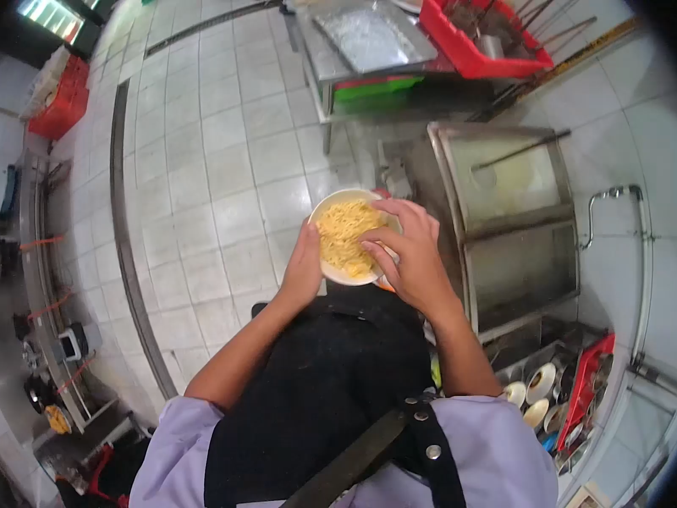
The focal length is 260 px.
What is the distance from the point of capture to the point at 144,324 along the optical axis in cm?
149.9

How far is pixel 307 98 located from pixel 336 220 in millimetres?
1364

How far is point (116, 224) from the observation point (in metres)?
1.43

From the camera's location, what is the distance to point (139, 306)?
148.9 centimetres

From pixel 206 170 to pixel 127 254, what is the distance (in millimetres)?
897

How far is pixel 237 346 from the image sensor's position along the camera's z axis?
36.8cm

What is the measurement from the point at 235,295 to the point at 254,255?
283 millimetres

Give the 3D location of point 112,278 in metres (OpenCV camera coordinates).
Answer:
(-1.724, 0.170, 1.432)

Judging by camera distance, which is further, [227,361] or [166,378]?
[166,378]

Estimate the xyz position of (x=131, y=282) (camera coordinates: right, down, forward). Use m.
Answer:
(-1.522, 0.196, 1.466)

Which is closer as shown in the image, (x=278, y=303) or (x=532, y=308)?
(x=278, y=303)

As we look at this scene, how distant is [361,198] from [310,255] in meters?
0.13

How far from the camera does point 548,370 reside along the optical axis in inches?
26.02

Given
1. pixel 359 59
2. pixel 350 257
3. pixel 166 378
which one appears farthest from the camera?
pixel 166 378

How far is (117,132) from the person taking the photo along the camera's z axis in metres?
1.35

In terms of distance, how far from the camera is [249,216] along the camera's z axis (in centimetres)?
147.9

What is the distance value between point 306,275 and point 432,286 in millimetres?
180

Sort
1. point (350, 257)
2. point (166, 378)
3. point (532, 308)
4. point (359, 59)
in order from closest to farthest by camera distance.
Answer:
point (350, 257), point (359, 59), point (532, 308), point (166, 378)

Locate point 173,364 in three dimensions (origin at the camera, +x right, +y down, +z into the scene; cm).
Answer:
(-121.1, 80.4, 150.6)

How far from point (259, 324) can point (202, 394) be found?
15.9cm

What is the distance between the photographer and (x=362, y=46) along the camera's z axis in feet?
1.97

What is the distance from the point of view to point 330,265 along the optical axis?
1.407 feet

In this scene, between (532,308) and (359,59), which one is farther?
(532,308)
